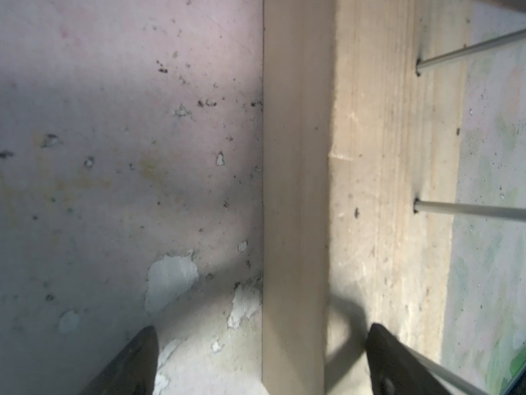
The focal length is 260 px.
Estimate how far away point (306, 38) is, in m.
0.086
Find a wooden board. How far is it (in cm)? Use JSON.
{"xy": [362, 137], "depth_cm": 8.5}
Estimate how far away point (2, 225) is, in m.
0.074
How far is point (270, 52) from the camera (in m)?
0.104
